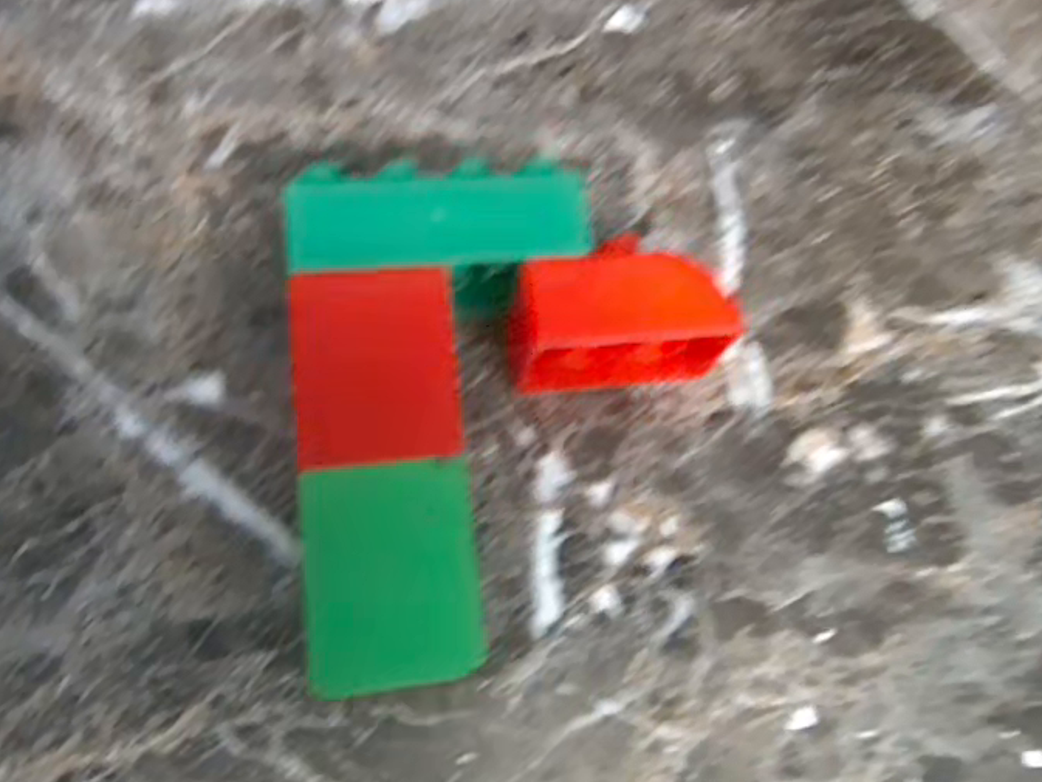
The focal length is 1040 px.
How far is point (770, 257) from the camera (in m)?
0.275
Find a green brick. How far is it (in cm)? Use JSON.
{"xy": [390, 542], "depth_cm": 19.8}
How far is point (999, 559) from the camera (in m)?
0.263
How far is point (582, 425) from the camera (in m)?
0.248
